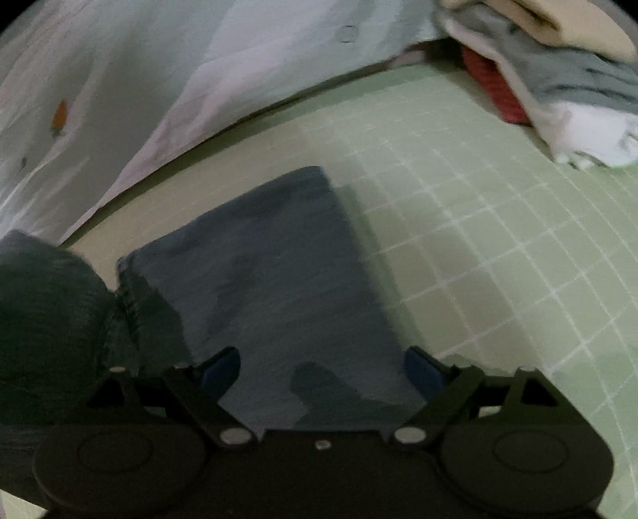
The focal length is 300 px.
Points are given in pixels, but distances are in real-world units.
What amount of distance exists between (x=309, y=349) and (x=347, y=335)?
0.023 metres

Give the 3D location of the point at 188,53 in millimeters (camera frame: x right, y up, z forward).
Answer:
(-184, 298, 283)

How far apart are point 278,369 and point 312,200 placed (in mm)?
121

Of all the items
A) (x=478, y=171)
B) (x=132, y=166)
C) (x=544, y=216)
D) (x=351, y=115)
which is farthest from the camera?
(x=132, y=166)

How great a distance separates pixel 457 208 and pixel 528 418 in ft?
0.628

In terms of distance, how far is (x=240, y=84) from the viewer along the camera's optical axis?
33.4 cm

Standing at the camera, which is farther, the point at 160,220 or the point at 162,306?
the point at 160,220

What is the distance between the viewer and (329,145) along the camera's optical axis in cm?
27.4

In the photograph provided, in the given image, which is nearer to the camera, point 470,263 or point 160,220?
point 470,263

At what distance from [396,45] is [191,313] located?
44.6cm

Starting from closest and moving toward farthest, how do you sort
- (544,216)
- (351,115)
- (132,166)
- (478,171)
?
1. (544,216)
2. (478,171)
3. (351,115)
4. (132,166)

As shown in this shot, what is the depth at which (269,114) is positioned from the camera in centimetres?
32.9

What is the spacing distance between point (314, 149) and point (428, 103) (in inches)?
6.45

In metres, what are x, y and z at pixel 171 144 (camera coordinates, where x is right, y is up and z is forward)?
(-0.230, 0.196, 0.370)

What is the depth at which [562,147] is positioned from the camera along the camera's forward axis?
190mm

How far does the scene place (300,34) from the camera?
0.962 ft

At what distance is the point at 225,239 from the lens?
0.685ft

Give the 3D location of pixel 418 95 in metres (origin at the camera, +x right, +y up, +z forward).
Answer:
(0.119, 0.229, 0.314)

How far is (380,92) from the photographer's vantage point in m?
0.319

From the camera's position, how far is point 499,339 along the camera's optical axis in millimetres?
161

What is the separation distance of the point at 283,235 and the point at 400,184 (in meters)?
0.114

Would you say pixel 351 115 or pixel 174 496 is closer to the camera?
pixel 174 496

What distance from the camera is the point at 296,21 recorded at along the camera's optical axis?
277mm
